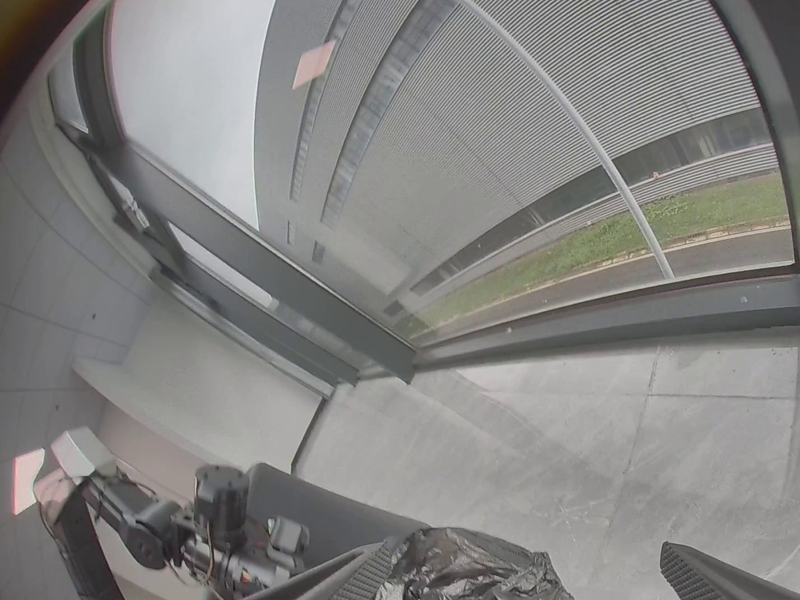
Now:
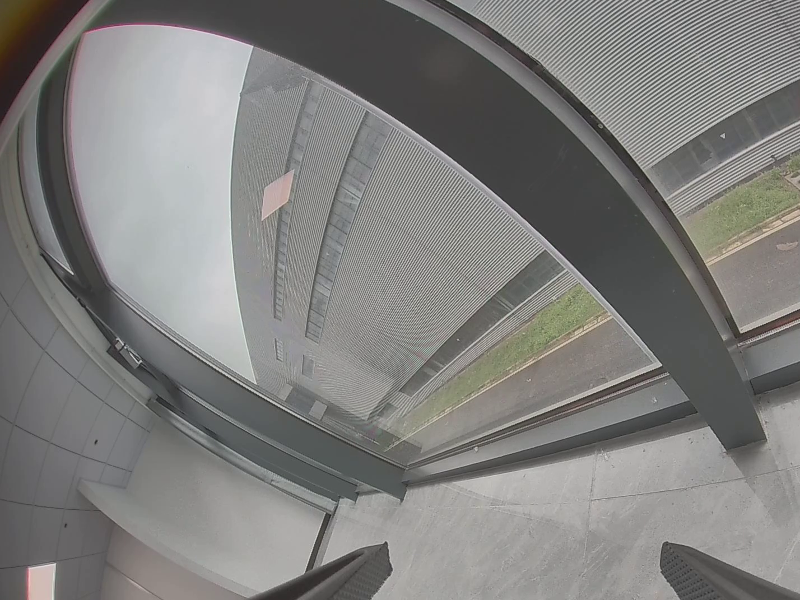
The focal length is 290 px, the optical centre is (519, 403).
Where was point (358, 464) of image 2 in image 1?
[369, 341]
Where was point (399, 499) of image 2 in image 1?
[406, 382]
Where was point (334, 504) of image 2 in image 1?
[331, 389]
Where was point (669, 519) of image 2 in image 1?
[741, 426]
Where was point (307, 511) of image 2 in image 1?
[304, 394]
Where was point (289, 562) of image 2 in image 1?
[280, 446]
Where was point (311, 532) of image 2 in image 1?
[305, 416]
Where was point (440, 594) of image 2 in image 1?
[443, 480]
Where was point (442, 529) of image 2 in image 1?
[454, 413]
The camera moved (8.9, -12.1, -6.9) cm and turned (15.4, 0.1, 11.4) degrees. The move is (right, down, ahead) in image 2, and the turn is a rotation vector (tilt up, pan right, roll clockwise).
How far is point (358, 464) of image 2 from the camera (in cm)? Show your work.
In image 1: (369, 341)
Lens distortion: too large to triangulate
Depth by eye ≈ 129.9 cm
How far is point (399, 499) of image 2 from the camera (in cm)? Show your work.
In image 1: (406, 382)
Lens distortion: too large to triangulate
Depth by eye ≈ 143.8 cm
